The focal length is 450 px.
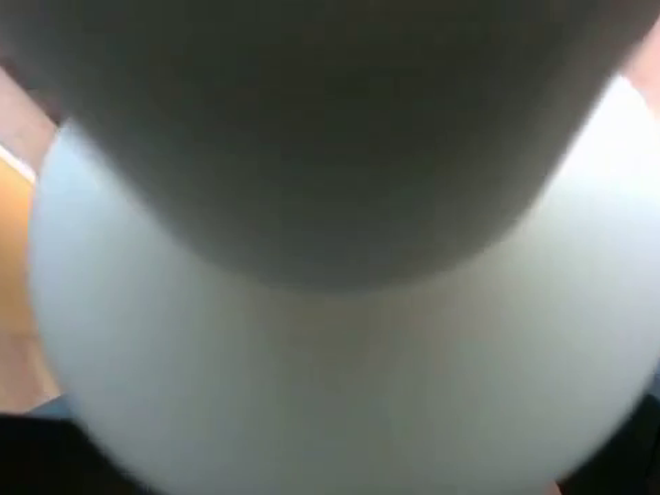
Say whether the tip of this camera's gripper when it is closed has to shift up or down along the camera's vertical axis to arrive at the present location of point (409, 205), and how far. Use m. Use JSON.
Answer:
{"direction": "up", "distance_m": 0.022}

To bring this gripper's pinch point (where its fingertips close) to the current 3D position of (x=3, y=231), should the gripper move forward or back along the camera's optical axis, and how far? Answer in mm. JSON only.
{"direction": "forward", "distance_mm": 21}

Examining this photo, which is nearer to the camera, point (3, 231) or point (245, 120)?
point (245, 120)

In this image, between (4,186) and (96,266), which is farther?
(4,186)

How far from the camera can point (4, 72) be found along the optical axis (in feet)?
0.786

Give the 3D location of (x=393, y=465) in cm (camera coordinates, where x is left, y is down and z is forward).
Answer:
(-0.8, 2.6, 5.3)

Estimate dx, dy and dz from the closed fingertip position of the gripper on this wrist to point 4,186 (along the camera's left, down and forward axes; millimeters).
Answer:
(106, -35, 20)

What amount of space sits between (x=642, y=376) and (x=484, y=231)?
32 mm

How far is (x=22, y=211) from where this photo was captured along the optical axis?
13.6cm

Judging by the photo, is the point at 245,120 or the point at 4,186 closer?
the point at 245,120

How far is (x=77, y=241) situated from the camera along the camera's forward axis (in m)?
0.060

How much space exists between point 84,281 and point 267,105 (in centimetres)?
3.8

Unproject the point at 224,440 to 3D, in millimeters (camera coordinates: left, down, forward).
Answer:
(12, 23, 53)

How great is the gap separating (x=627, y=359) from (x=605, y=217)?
19 mm

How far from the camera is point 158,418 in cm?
5.3

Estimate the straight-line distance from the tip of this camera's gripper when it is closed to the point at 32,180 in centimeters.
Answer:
12.0

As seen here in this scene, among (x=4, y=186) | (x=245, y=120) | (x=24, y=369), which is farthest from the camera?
(x=24, y=369)

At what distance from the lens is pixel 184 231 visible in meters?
0.051

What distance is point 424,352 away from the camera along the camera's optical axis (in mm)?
54

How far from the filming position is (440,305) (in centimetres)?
5.5

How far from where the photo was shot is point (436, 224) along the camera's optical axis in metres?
0.047

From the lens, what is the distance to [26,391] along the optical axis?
0.543 feet

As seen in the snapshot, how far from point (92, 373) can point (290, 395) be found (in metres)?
0.025

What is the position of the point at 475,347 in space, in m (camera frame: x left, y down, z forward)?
(-0.018, 0.012, 0.055)

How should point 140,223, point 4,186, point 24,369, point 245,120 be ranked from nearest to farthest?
point 245,120 → point 140,223 → point 4,186 → point 24,369

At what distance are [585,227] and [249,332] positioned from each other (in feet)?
0.151
